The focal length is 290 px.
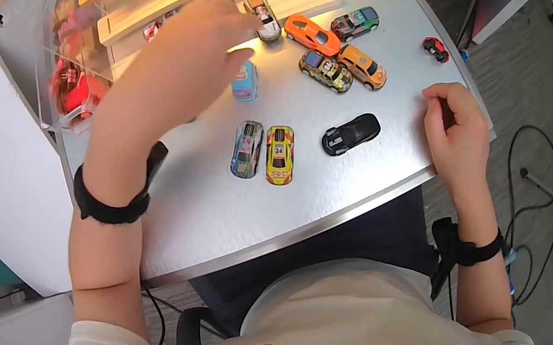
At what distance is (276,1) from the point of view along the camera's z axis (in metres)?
0.316

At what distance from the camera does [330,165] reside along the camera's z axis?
32.7 centimetres

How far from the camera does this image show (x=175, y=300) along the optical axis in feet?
3.345

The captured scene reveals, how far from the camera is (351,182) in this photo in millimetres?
324

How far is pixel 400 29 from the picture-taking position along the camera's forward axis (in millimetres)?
323

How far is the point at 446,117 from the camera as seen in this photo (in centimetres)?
28.2

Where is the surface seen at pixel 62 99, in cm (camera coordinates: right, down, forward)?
(-29.1, -9.8, 30.6)

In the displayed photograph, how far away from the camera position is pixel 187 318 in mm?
460

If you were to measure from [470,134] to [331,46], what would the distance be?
0.620 ft

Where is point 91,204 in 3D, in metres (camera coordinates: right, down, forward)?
(-0.155, 0.030, 0.206)

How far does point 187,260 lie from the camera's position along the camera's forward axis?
0.343 meters

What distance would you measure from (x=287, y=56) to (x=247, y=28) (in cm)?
12.1

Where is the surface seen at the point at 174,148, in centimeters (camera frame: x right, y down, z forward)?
(-13.0, -3.0, 35.4)

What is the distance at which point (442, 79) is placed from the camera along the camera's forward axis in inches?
12.50

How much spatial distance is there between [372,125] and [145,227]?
31.4 cm

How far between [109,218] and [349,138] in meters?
0.256
